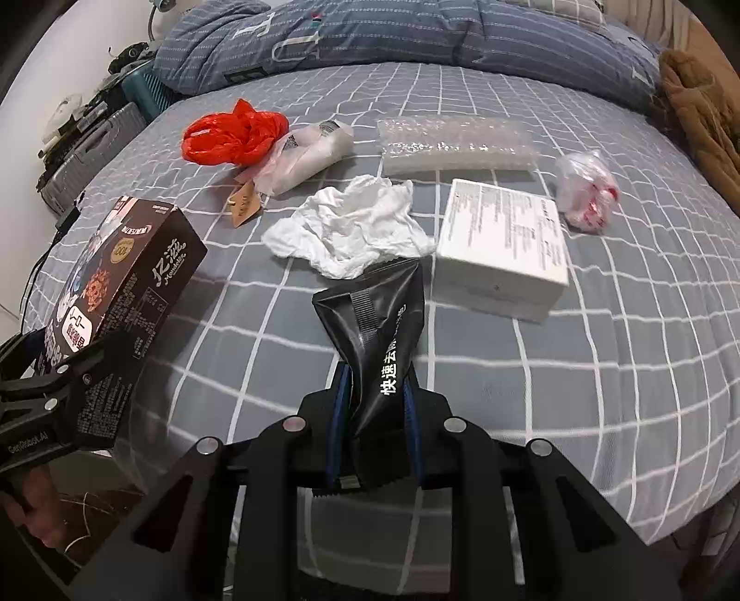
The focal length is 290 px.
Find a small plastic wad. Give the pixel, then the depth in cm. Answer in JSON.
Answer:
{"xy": [585, 190], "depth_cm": 16.4}

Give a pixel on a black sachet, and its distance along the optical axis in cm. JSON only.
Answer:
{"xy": [375, 338], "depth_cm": 12.3}

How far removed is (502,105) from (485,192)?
13.24 inches

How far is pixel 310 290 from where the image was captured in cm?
17.4

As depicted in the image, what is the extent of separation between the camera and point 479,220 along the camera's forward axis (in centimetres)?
14.2

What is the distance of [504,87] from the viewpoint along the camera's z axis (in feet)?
1.367

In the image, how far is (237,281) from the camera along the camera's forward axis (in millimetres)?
189

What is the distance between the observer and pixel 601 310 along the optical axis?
145 millimetres

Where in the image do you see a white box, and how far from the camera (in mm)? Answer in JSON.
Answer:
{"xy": [504, 241], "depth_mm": 133}

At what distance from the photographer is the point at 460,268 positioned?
0.443 feet

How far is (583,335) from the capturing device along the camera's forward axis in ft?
0.450

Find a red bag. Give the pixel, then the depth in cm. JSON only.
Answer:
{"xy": [231, 139], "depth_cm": 18.6}

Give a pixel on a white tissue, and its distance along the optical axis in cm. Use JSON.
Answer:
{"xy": [352, 227], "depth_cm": 16.8}

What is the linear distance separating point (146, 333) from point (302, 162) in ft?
0.572

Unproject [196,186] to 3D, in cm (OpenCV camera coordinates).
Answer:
(-21.0, -13.4, 26.4)

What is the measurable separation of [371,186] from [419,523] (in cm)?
19.2

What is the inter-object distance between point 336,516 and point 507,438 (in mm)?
87

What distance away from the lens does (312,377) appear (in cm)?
14.0

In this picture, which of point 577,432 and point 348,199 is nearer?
point 577,432

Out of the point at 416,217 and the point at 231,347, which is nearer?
the point at 231,347

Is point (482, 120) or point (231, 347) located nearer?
point (231, 347)

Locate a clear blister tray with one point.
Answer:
(453, 144)

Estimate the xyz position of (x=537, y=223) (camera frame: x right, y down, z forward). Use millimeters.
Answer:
(90, -44, 139)
